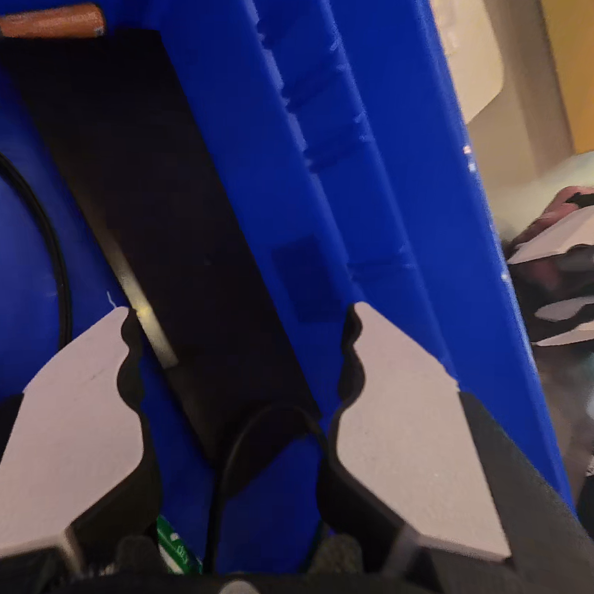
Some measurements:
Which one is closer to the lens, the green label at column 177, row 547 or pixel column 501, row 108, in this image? The green label at column 177, row 547.
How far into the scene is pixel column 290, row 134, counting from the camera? 14.9 cm.
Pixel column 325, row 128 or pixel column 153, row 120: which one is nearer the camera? Pixel column 325, row 128.
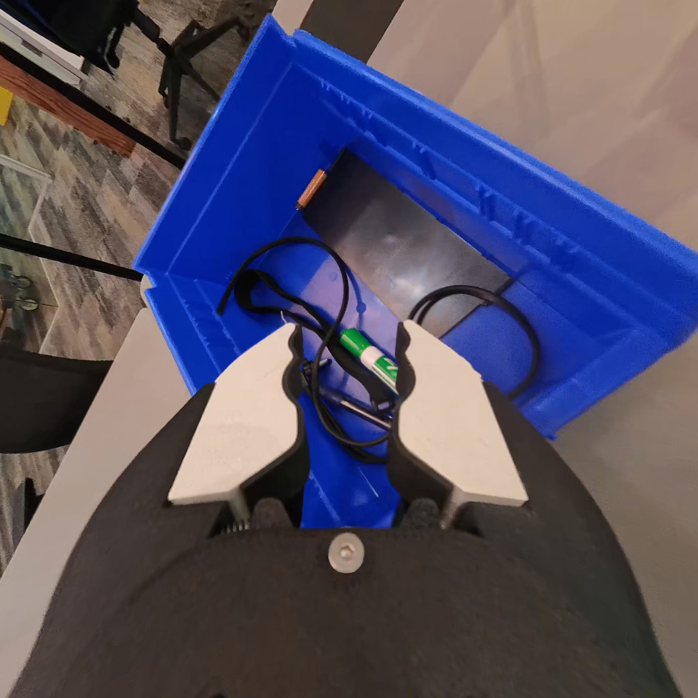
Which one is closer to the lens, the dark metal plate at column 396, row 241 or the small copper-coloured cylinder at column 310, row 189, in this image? The dark metal plate.
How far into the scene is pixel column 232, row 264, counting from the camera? 30.2 cm.
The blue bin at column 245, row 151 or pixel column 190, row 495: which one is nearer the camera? Pixel column 190, row 495.
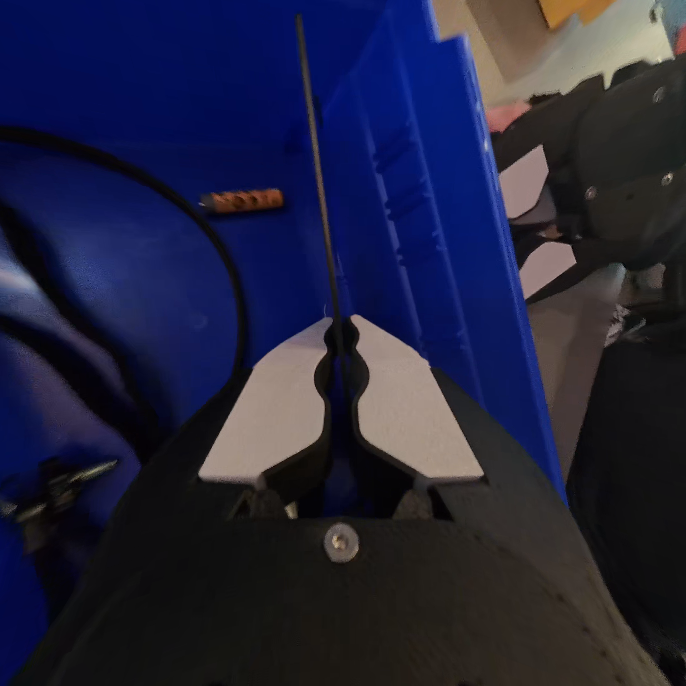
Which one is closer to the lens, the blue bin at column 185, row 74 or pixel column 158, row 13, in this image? Pixel column 158, row 13.
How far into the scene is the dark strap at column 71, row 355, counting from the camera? 12.5 cm.
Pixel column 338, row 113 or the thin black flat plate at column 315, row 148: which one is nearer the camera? The thin black flat plate at column 315, row 148.
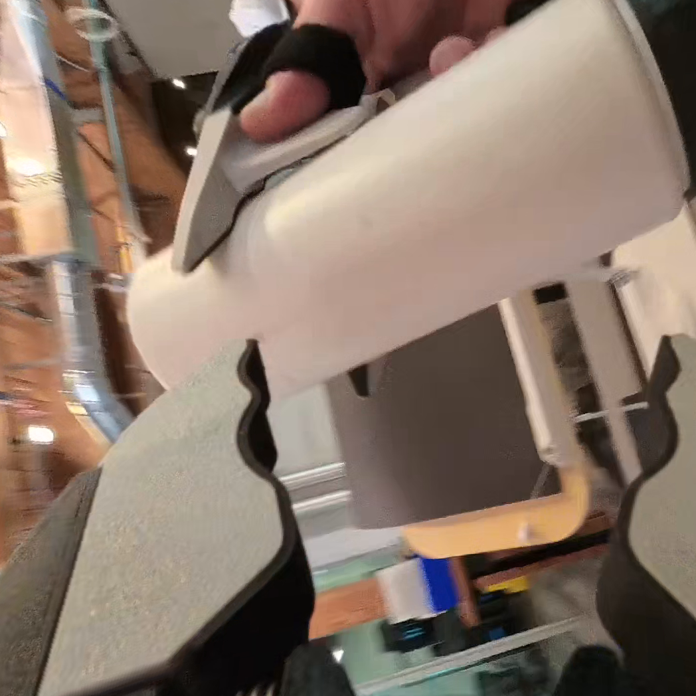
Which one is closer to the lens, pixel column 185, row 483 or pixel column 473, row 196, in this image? Pixel column 185, row 483.
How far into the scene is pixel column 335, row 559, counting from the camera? 404.3 cm.
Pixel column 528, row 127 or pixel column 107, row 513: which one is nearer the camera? Pixel column 107, row 513.
